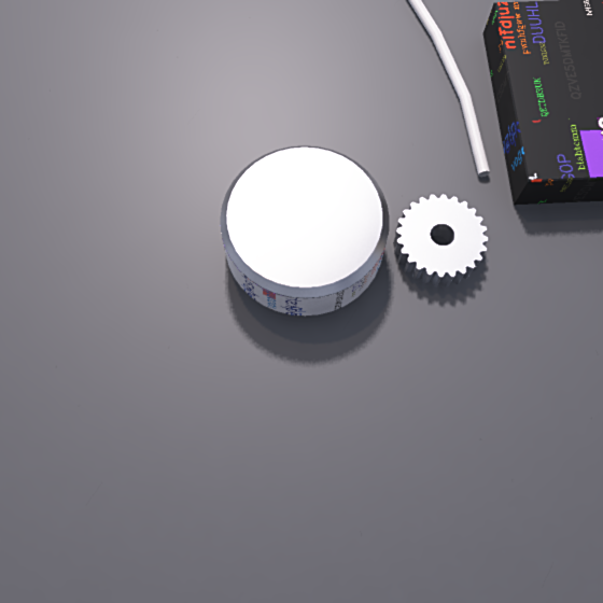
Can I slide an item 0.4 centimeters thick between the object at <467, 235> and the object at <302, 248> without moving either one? yes
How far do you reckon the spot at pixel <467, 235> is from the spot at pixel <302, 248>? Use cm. 9.1 centimeters
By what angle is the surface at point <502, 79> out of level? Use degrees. 89 deg
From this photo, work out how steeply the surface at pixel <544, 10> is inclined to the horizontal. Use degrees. 0 deg
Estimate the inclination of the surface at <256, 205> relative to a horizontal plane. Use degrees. 0 deg
